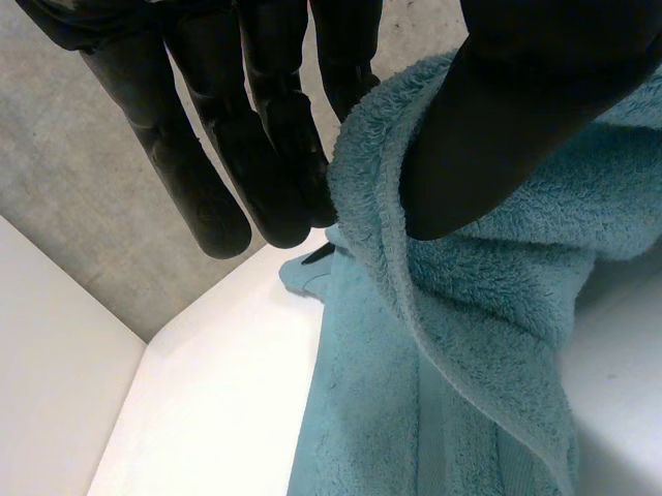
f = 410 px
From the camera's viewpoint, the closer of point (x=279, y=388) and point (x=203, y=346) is point (x=279, y=388).
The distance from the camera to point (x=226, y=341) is 0.474 meters.
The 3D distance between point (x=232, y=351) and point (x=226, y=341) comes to 0.038 meters.
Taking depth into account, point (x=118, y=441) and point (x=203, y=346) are 0.134 meters apart.
